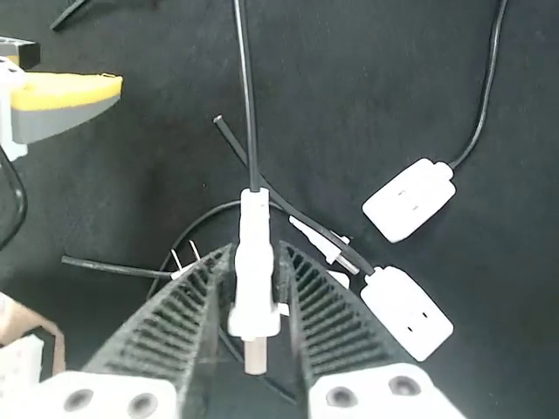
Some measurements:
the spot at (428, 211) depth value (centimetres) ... 24.0
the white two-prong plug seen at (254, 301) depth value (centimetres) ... 12.2
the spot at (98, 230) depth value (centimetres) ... 26.1
